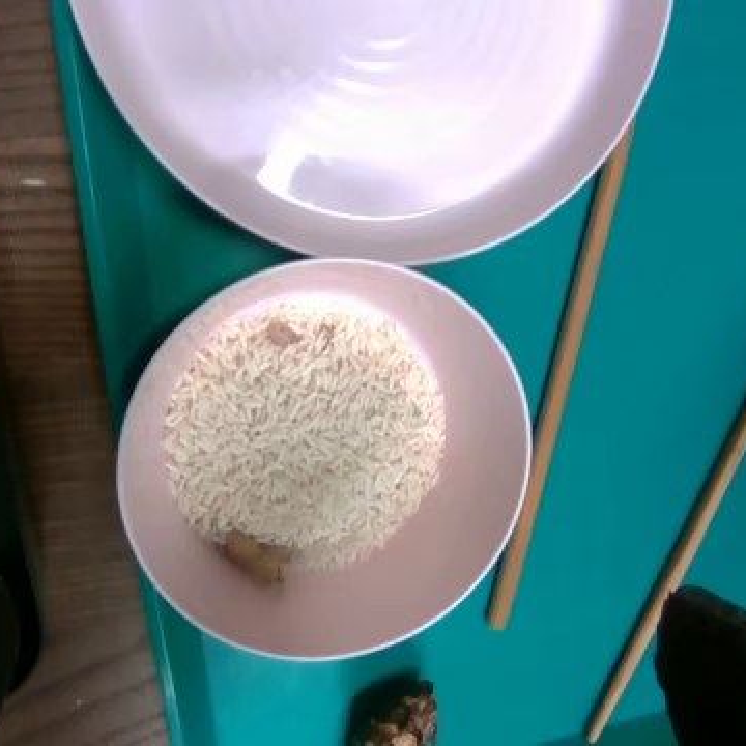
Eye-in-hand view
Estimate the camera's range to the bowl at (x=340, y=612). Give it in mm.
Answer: 216 mm
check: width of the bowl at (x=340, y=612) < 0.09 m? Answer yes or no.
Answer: No
